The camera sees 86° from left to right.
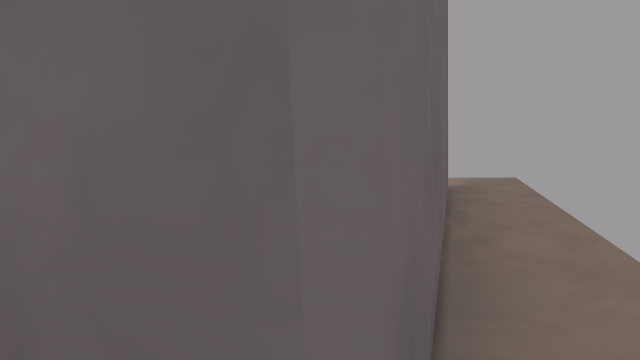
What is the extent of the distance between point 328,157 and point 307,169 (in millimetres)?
22

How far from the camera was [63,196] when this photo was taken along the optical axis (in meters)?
0.418

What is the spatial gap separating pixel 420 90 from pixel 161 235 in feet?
1.419

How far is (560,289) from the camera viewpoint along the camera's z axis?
1.129 m

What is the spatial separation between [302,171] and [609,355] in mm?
937

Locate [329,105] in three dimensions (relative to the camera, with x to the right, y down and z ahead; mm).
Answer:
(8, -61, 283)

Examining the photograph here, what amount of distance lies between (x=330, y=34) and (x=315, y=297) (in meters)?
0.225

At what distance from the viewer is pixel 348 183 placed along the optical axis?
28.5 centimetres

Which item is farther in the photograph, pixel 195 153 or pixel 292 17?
pixel 195 153

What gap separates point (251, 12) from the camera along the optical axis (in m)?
0.298

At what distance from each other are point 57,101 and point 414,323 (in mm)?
526

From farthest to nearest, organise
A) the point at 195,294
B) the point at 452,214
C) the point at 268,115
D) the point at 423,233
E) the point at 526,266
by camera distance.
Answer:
the point at 452,214, the point at 526,266, the point at 423,233, the point at 195,294, the point at 268,115

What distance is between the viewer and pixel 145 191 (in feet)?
1.208

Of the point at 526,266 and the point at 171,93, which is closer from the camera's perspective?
the point at 171,93

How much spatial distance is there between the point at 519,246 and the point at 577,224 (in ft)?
1.969

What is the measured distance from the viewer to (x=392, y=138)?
0.982 feet

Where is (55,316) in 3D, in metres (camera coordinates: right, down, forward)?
(-0.349, 0.180, 0.453)

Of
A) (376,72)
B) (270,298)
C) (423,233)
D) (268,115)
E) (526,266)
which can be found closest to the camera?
(376,72)

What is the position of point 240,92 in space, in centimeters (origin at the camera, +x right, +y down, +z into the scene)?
(-7.2, -7.9, 31.1)

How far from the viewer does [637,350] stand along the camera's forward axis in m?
0.805

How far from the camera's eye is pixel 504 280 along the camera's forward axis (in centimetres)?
121.7

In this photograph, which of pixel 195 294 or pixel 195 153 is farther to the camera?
pixel 195 294

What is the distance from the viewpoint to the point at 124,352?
0.412 metres
